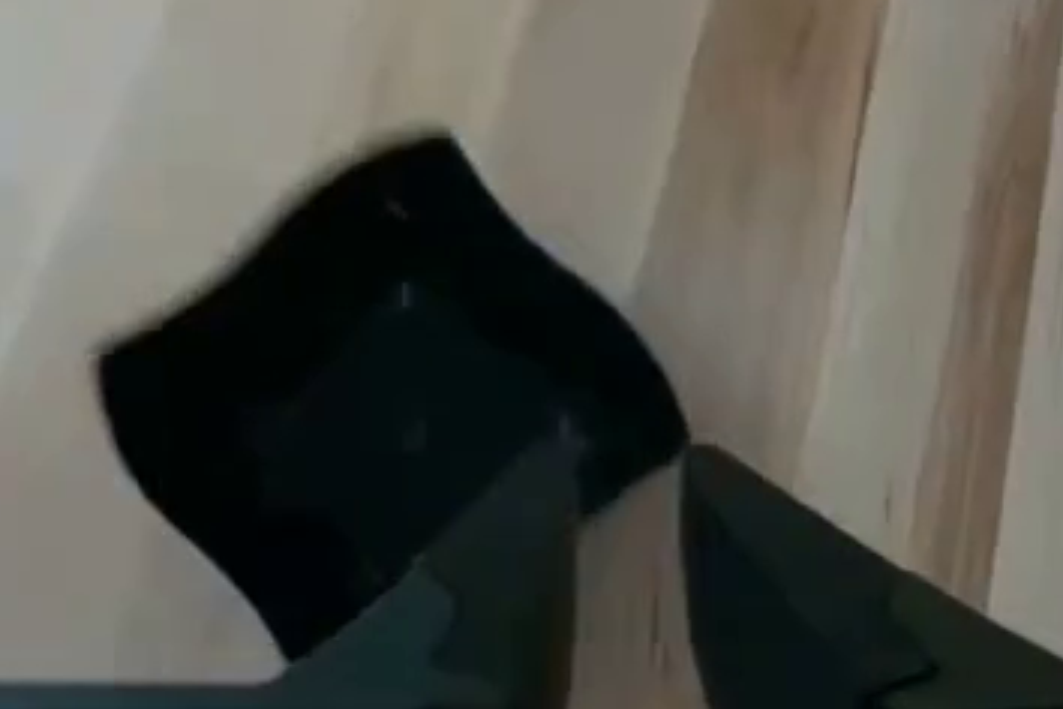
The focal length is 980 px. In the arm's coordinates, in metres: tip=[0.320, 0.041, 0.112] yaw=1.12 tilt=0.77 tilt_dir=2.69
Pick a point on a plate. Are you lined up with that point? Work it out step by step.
Plate: pixel (373, 392)
Where the gripper would land if it went straight down: (605, 621)
Offset right in the picture ≈ -0.049 m
Offset up in the picture ≈ 0.046 m
Picture right, in the arm's axes = (cos(yaw), sin(yaw)) = (cos(1.12), sin(1.12)) = (0.436, 0.900)
Picture up, in the arm's axes = (-sin(yaw), cos(yaw)) = (-0.900, 0.436)
Move = offset right × picture right + offset up × picture up = -0.049 × (0.436, 0.900) + 0.046 × (-0.900, 0.436) = (-0.063, -0.024) m
Target = tip + move = (0.320, 0.041) + (-0.063, -0.024) = (0.257, 0.017) m
Distance to move = √((-0.063)² + (-0.024)²) = 0.067 m
Lined up (within 0.02 m)? 0.067 ≥ 0.02, so no
